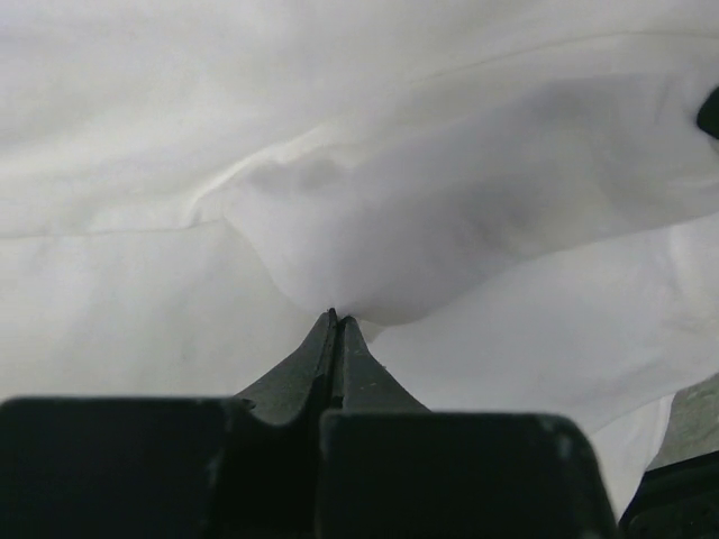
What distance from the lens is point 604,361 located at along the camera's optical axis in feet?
0.76

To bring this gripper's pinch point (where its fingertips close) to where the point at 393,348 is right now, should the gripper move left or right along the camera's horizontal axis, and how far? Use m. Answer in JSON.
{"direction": "right", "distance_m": 0.023}

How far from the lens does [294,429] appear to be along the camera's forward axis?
0.152ft

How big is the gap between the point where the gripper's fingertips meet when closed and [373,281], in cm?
5.0

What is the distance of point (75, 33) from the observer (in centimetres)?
15.5

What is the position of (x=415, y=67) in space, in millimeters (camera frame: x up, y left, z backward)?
(81, -23, -174)

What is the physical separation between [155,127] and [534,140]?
0.500ft

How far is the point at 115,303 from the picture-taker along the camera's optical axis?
0.19m

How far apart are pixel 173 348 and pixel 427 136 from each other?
0.14 m

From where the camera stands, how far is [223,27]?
161 mm

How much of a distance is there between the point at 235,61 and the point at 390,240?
0.09 m

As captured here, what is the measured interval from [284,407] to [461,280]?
14.5 cm

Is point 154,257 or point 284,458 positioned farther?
point 154,257

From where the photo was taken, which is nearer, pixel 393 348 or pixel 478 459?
pixel 478 459

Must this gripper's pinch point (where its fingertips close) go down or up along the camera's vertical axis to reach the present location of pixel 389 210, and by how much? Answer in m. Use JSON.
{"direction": "up", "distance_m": 0.044}

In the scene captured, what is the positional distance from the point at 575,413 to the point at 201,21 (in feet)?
0.85

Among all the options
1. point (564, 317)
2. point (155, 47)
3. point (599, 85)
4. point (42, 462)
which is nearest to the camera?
point (42, 462)

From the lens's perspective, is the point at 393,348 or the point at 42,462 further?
the point at 393,348

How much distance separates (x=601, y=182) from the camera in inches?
7.52

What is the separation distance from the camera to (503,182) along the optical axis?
0.18m

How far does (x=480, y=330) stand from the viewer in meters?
0.22

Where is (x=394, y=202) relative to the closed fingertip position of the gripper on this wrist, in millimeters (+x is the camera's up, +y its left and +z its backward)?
(47, -22, -37)

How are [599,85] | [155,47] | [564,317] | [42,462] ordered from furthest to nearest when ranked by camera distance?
[564,317]
[599,85]
[155,47]
[42,462]

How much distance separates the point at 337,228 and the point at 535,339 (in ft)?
0.39

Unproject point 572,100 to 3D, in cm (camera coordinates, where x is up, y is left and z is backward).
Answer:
(7.1, -8.9, -18.0)

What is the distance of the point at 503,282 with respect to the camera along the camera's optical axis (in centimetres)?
21.0

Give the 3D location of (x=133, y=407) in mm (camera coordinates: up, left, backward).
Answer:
(-11, 18, -34)
